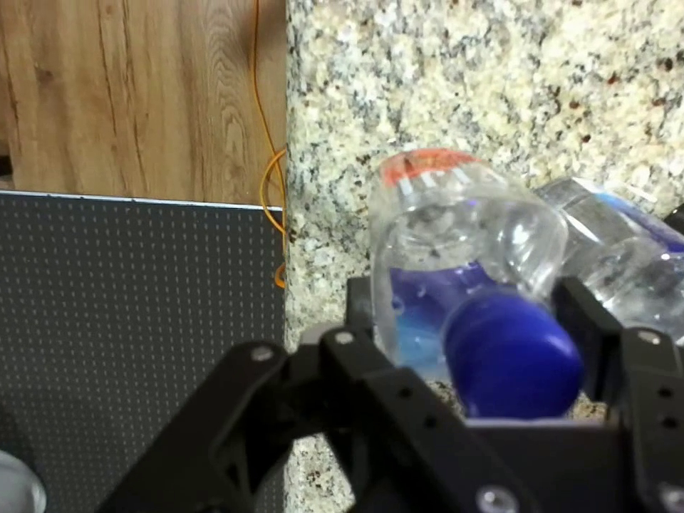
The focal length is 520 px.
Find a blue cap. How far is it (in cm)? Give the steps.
Position in the image: (514, 362)
Edge pixels: (445, 354), (578, 354)
Span in the image = 578 − 445 = 133 px
Real span ≈ 3.2 cm
Depth = focal length × real span / span in the image = 520 × 3.2 / 133 = 12.5 cm
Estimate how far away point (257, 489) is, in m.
0.107
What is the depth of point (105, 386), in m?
1.356
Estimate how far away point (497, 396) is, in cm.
12.5
